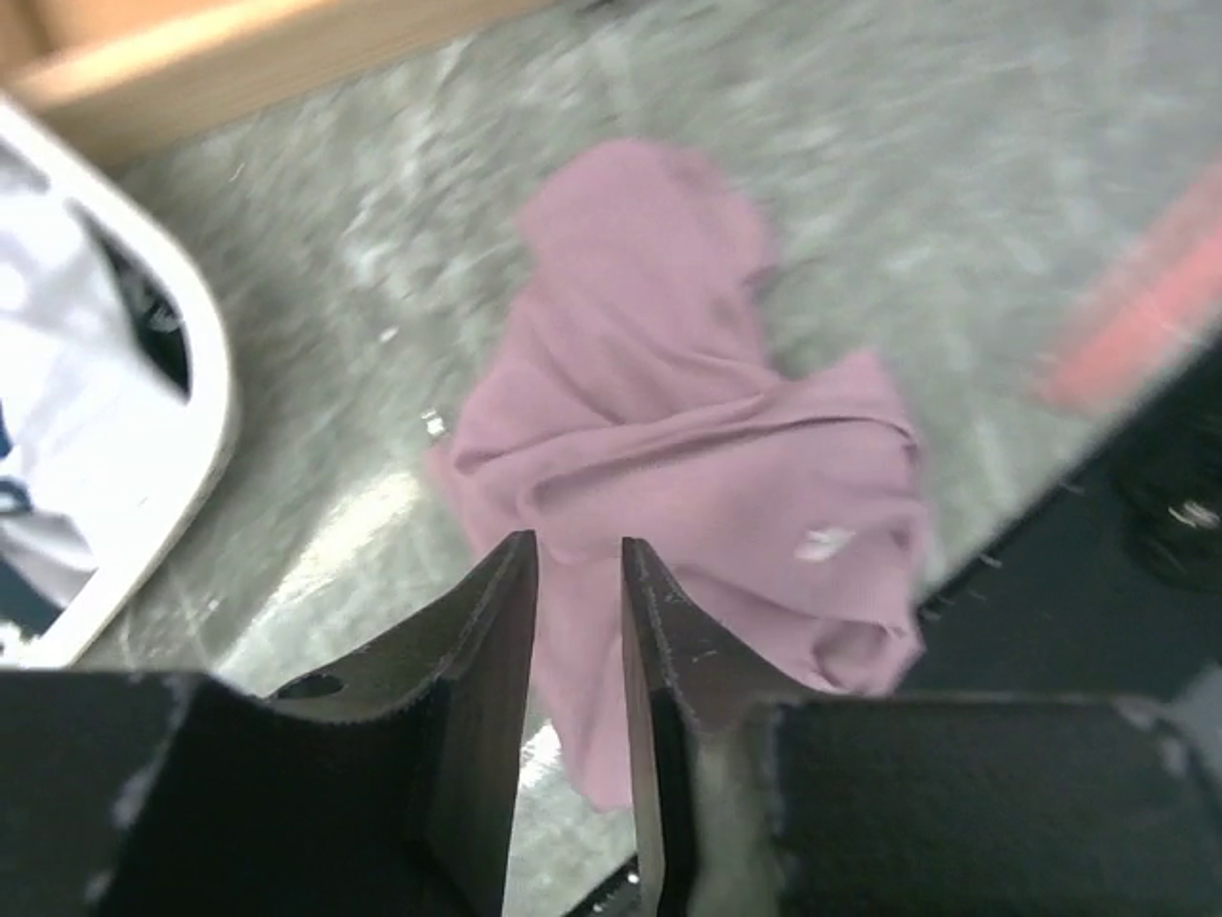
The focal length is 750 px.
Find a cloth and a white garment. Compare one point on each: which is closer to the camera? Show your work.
Cloth: at (631, 411), depth ≈ 33.0 cm
White garment: at (90, 415), depth ≈ 25.4 cm
Compare the depths: 25.4 < 33.0
Closer: white garment
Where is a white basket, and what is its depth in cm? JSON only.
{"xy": [69, 176], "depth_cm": 25.2}
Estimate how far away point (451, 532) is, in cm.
34.0
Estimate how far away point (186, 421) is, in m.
0.264
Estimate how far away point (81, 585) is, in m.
0.268
